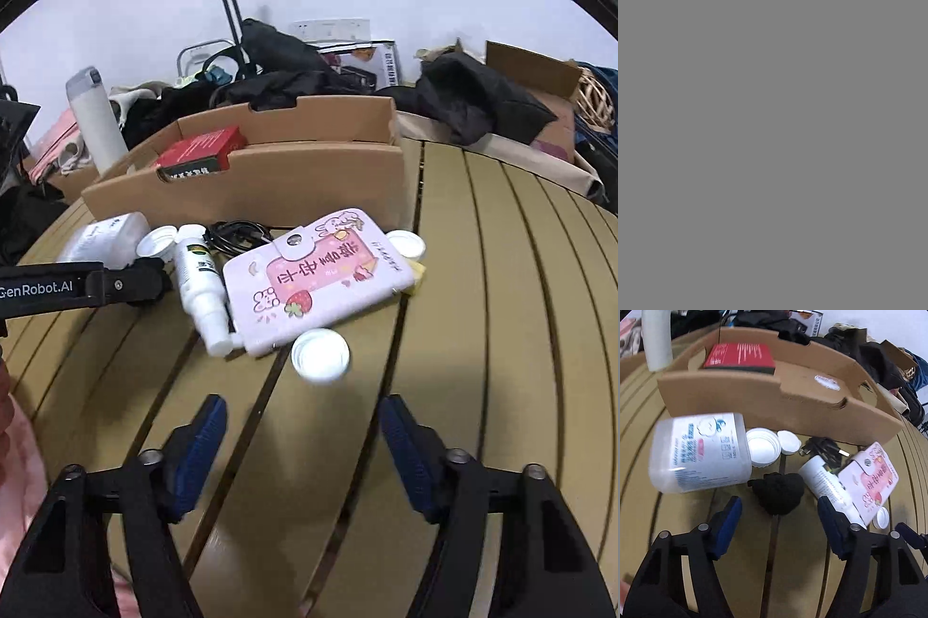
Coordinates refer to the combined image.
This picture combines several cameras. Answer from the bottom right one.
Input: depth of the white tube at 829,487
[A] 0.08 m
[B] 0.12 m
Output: B
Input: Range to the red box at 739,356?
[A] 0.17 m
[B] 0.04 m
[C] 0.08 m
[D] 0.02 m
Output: A
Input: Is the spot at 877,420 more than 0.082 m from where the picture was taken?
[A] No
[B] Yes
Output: B
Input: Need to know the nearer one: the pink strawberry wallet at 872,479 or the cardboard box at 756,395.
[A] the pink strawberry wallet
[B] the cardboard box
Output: B
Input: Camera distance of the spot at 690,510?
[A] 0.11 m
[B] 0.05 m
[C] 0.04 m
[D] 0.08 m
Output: A
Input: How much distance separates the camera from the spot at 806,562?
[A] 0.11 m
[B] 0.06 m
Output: A
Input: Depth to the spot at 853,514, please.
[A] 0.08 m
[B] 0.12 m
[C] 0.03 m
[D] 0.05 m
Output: B
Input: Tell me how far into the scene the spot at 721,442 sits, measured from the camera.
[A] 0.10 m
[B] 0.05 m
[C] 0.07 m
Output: A
